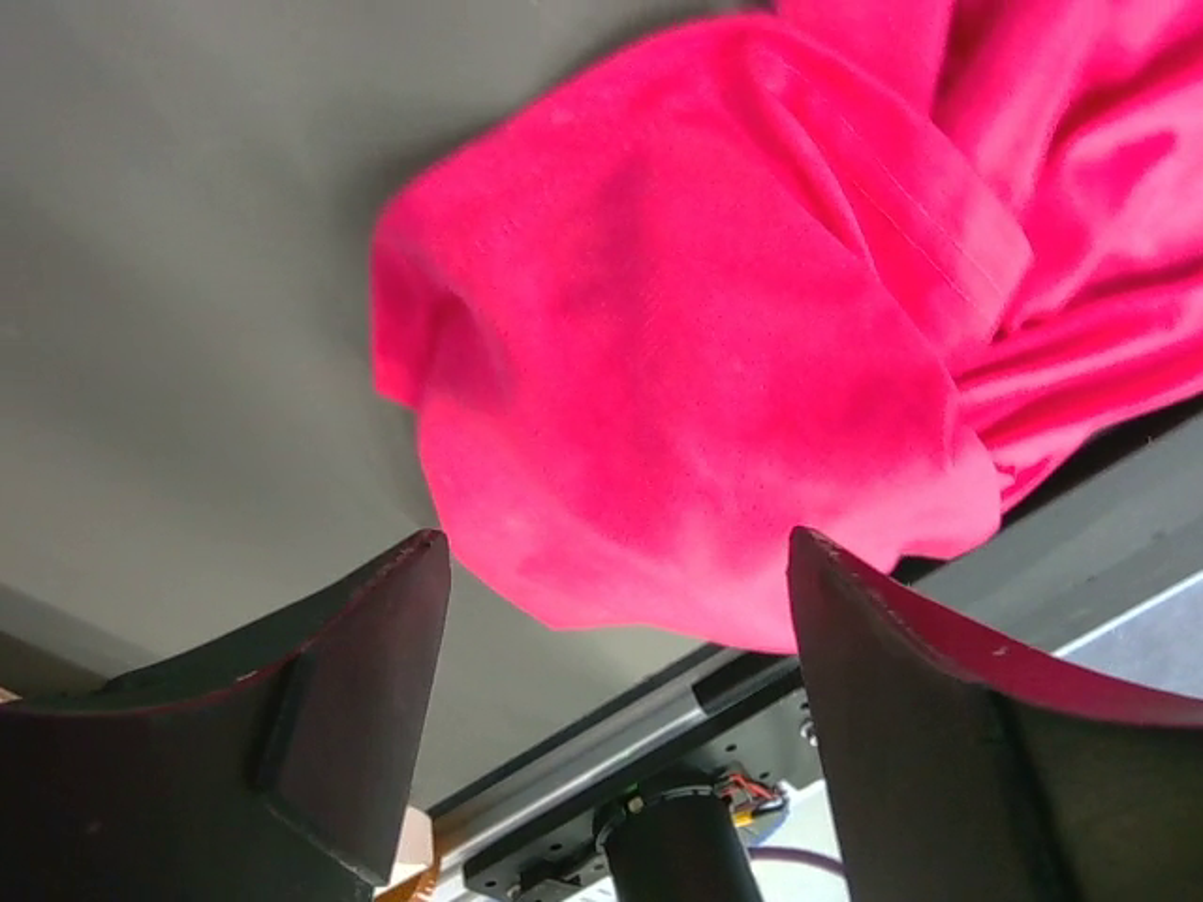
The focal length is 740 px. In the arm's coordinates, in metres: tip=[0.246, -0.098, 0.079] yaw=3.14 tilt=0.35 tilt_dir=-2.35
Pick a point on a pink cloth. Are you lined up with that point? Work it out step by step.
Pink cloth: pixel (824, 267)
Where the gripper would land: (593, 485)
Offset right in the picture ≈ 0.058 m
Offset up in the picture ≈ 0.039 m
Picture right, in the arm's axes = (cos(yaw), sin(yaw)) = (cos(3.14), sin(3.14)) = (-1.000, 0.002)
Picture up, in the arm's axes = (-sin(yaw), cos(yaw)) = (-0.002, -1.000)
Move = offset right × picture right + offset up × picture up = 0.058 × (-1.000, 0.002) + 0.039 × (-0.002, -1.000) = (-0.058, -0.039) m
New position = tip + move = (0.246, -0.098) + (-0.058, -0.039) = (0.188, -0.137) m
Distance to move = √((-0.058)² + (-0.039)²) = 0.070 m
Lined up (within 0.02 m)? 0.070 ≥ 0.02, so no
